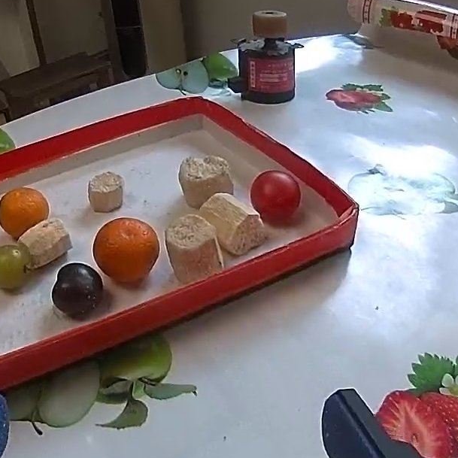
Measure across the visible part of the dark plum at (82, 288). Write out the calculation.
True span ≈ 2.9 cm
Endpoints: (51, 299), (103, 282)
Span in the image = √((103 − 51)² + (299 − 282)²) = 55 px
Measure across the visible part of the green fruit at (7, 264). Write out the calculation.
True span ≈ 2.7 cm
Endpoints: (6, 245), (9, 291)
Span in the image = √((9 − 6)² + (291 − 245)²) = 46 px
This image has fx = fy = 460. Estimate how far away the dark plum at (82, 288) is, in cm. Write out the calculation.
Depth = focal length × true span ÷ span in the image = 460 × 2.9 ÷ 55 = 24.3 cm
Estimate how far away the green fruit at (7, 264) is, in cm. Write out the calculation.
Depth = focal length × true span ÷ span in the image = 460 × 2.7 ÷ 46 = 27.0 cm
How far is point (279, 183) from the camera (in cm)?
27.4
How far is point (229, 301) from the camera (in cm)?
24.5
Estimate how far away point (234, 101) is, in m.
0.446
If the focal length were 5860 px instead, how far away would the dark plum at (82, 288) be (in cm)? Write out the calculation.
Depth = focal length × true span ÷ span in the image = 5860 × 2.9 ÷ 55 = 309.0 cm
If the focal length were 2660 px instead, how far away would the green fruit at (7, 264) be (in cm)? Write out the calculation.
Depth = focal length × true span ÷ span in the image = 2660 × 2.7 ÷ 46 = 156.1 cm
